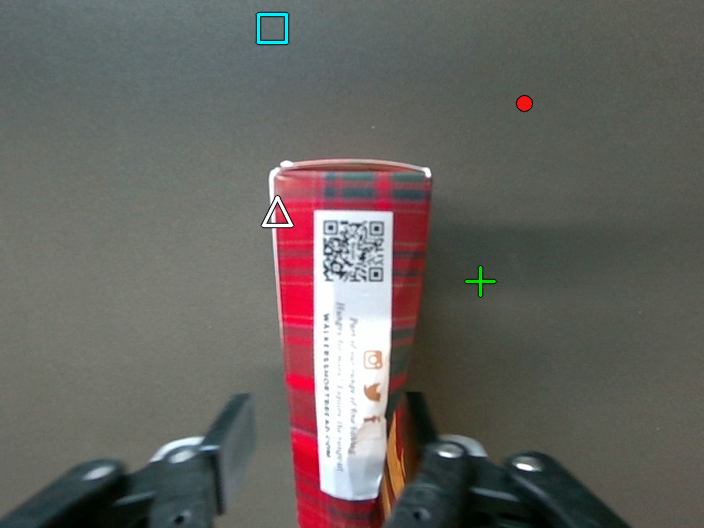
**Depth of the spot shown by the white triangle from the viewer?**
The depth is 4.5 in.

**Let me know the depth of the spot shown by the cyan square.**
Roughly 7.7 in from the viewpoint.

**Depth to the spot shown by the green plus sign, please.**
Somewhere near 8.2 in.

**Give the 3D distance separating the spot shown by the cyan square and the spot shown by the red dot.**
Approximately 4.8 in.

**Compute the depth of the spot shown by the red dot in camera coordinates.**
Approximately 7.8 in.

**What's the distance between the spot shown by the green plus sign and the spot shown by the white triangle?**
My estimate is 5.0 in.

